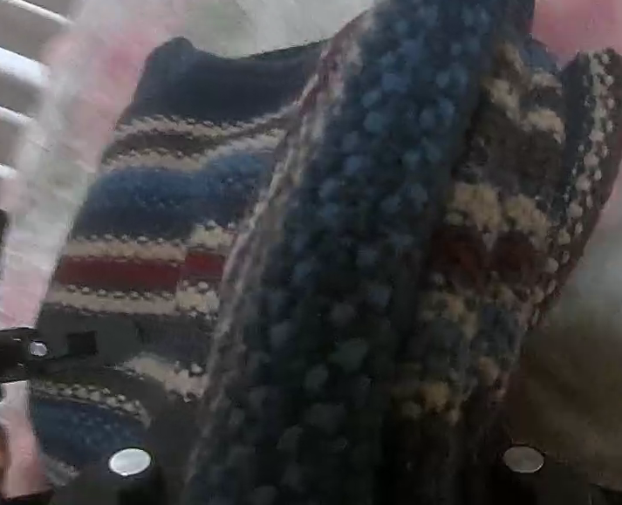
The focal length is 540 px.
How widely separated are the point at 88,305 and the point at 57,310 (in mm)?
21

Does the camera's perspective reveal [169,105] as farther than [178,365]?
Yes

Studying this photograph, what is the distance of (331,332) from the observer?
7.2 centimetres

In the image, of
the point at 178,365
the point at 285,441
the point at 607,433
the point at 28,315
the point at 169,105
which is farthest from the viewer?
the point at 28,315

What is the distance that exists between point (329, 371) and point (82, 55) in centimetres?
71.7

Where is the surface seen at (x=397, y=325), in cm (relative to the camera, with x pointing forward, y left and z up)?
(7.5, -1.2, -1.0)

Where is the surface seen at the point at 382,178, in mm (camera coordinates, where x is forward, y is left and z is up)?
(77, -10, 11)

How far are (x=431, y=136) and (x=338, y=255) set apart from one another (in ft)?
0.078

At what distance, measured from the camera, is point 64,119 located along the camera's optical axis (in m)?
0.612

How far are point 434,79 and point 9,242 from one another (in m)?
0.730

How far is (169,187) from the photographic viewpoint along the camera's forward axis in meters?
0.190

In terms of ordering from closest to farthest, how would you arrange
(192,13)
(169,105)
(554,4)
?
(554,4) → (169,105) → (192,13)

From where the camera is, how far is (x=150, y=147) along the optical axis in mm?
209

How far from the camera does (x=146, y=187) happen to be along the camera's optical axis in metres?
0.201

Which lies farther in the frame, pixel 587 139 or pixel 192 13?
pixel 192 13

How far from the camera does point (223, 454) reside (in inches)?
2.76

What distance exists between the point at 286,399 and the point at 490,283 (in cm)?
4.1

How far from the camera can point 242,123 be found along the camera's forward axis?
0.617 feet

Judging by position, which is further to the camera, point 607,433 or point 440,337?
point 607,433

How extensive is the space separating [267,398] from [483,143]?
5.5 centimetres

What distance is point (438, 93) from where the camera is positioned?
8.1 centimetres

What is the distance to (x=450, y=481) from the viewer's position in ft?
0.250

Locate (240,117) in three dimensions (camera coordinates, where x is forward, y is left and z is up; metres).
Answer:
(0.191, 0.026, 0.049)
